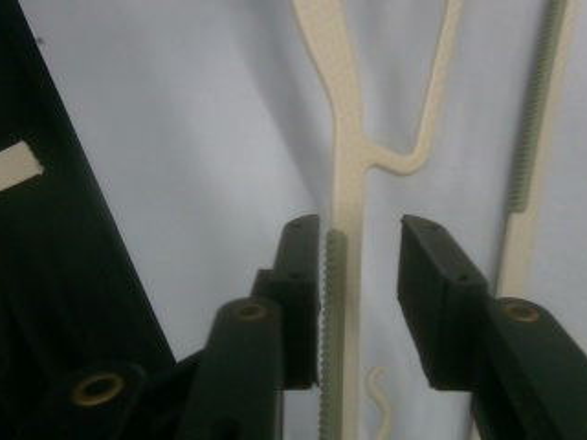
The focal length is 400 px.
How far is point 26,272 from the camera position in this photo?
0.782 feet

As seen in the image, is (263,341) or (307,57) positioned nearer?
(263,341)

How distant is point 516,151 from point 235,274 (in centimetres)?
12.3

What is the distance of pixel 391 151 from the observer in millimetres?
158

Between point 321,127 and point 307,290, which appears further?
point 321,127

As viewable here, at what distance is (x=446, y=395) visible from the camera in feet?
0.485

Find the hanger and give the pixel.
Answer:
(345, 248)

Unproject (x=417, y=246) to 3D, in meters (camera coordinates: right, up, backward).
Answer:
(0.028, -0.006, -0.089)

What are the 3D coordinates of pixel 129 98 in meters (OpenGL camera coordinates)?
(-0.070, 0.052, -0.175)

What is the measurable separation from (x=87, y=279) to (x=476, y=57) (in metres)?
0.226

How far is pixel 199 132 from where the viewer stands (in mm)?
170

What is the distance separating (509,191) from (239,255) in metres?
0.111

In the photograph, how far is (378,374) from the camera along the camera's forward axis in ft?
0.498

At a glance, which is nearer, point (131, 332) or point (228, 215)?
point (228, 215)

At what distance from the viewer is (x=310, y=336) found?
77 mm

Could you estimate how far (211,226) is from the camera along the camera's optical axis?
0.165 meters

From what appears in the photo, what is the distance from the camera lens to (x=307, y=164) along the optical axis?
0.163 metres

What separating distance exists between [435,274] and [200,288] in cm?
11.0
